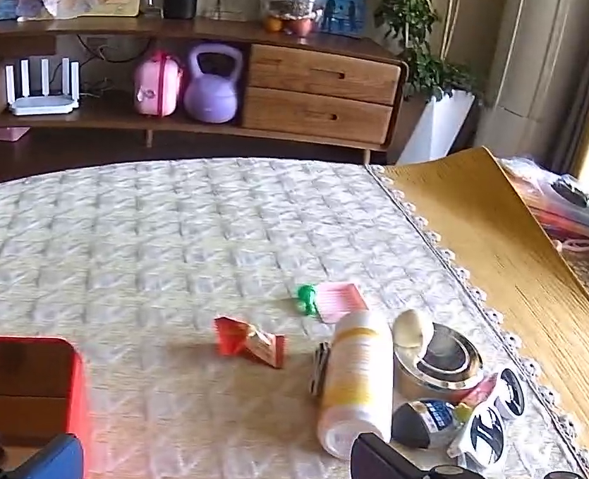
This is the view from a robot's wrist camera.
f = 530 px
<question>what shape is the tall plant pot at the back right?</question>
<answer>It's angular and tapered, wider at the top than at the bottom.</answer>
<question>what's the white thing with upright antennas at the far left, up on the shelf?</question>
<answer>It's a Wi-Fi router.</answer>
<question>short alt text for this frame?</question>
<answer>Gripper view of a cluttered living-room table</answer>
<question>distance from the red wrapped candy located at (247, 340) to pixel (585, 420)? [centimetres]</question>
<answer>29.6</answer>
